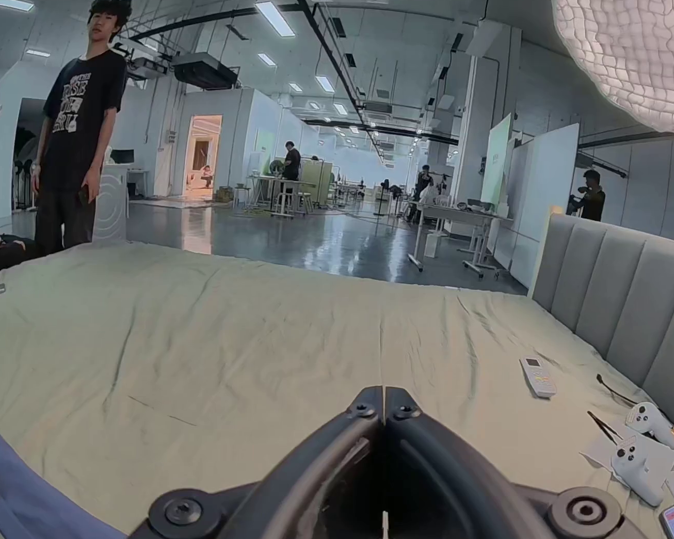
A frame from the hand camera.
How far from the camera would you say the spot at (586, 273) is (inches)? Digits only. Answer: 25.6
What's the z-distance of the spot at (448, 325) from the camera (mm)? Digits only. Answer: 724
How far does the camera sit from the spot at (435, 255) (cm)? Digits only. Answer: 395.7
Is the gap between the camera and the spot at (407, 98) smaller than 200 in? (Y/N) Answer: N
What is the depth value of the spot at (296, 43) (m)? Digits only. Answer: 5.696
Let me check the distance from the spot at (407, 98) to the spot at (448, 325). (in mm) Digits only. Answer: 7632
